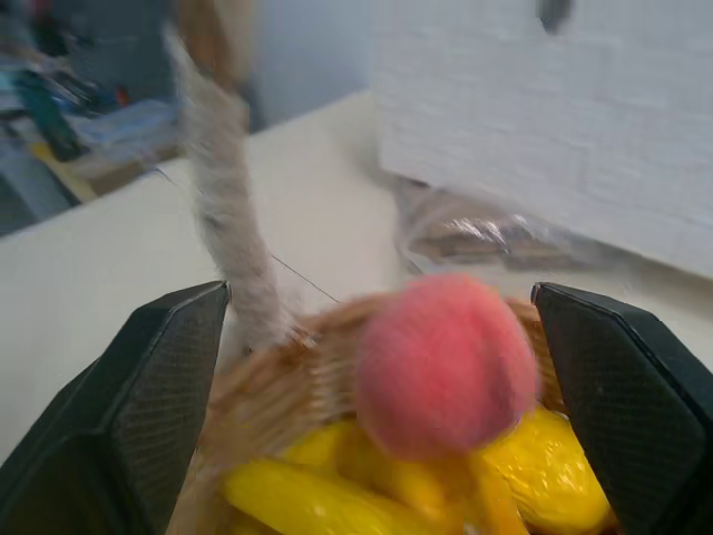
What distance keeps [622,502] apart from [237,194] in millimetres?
109

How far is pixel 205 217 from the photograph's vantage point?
0.12 metres

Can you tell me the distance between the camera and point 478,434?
123mm

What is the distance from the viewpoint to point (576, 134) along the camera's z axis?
0.935ft

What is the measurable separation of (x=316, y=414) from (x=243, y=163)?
0.403 ft

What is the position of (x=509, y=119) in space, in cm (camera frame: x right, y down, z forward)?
(11.4, -10.6, 31.3)

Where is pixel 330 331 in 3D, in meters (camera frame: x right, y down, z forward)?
(-0.008, 0.027, 0.182)

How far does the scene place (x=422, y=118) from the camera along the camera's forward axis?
372 mm

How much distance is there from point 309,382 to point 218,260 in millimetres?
82

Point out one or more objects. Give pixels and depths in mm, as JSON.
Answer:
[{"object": "pink peach", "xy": [445, 365], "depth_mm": 120}]

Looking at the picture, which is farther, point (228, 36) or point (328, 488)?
point (328, 488)

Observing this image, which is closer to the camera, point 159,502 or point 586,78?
point 159,502

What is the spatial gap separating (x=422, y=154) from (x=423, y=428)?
311 mm

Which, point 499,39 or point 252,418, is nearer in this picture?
point 252,418

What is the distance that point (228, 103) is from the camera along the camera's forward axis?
10.9cm

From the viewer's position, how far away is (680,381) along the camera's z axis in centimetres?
6.0

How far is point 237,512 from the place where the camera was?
0.16m

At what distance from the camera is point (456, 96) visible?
0.34m
